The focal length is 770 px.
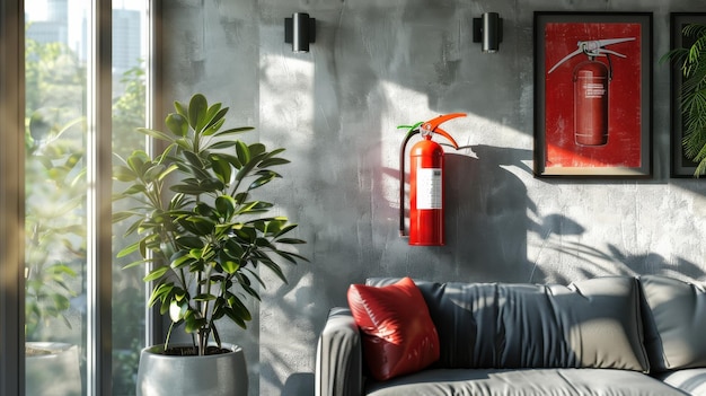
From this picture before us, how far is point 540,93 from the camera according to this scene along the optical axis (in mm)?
4125

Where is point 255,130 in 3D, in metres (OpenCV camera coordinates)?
(-0.53, -0.36, 4.16)

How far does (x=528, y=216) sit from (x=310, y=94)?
4.39 feet

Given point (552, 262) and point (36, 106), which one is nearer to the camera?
point (36, 106)

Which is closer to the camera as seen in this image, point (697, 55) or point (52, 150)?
point (52, 150)

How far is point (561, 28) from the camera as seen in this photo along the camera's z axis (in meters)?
4.13

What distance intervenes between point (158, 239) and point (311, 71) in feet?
4.16

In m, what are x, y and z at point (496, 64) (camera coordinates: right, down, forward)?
(0.77, -0.71, 4.14)

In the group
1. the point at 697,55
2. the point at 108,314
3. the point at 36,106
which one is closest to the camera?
the point at 36,106

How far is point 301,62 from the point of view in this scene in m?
4.14

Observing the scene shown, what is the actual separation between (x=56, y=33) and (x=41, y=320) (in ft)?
3.27

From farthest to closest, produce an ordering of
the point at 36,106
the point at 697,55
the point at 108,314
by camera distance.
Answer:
the point at 697,55, the point at 108,314, the point at 36,106

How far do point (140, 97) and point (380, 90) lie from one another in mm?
1246

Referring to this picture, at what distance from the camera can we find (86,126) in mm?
3074

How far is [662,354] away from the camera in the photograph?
367cm

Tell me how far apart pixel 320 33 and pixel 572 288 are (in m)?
1.86

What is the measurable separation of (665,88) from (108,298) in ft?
9.95

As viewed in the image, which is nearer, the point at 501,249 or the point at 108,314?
the point at 108,314

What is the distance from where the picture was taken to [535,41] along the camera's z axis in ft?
13.5

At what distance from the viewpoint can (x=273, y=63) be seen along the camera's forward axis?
4137 mm

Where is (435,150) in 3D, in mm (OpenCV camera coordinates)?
(423, -242, 3941)

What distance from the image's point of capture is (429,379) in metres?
3.30

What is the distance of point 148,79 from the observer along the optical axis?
3.99 meters
